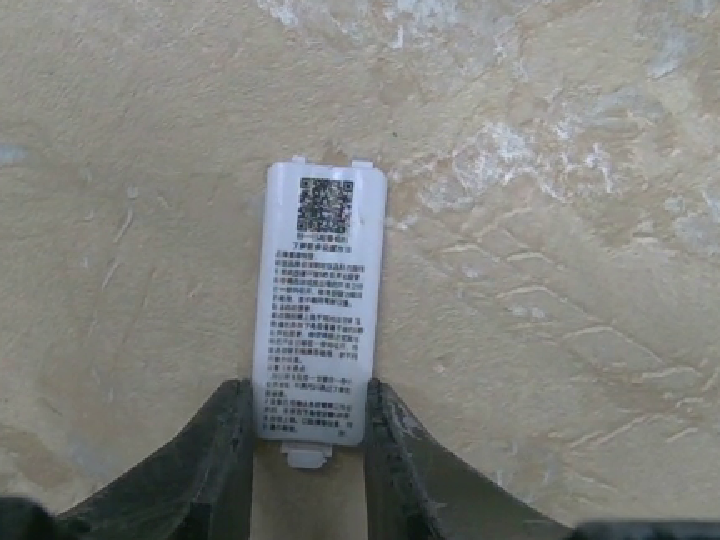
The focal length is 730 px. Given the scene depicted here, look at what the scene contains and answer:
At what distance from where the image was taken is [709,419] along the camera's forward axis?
15.6 centimetres

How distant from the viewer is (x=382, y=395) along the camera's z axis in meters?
0.133

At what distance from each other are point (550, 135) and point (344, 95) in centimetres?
4.2

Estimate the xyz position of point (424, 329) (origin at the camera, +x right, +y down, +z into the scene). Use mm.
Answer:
(13, 12, 151)

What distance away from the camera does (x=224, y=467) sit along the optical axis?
9.4 cm

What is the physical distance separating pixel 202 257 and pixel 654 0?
10.2 cm

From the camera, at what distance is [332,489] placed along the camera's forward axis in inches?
6.14

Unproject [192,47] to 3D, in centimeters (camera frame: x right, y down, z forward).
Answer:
(-3.3, -4.4, 14.1)

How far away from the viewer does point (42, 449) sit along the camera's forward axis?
0.152 metres

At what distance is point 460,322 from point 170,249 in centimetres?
6.2

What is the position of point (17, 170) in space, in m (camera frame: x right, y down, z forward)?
(-0.070, -0.020, 0.143)

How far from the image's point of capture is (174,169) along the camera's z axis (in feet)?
0.474

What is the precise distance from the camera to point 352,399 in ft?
0.487

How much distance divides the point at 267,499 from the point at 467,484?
7.6 centimetres

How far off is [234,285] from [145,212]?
0.023 metres

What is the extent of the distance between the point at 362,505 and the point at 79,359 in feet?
0.224

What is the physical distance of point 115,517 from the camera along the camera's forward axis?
0.075m

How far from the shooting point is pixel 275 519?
0.514 feet
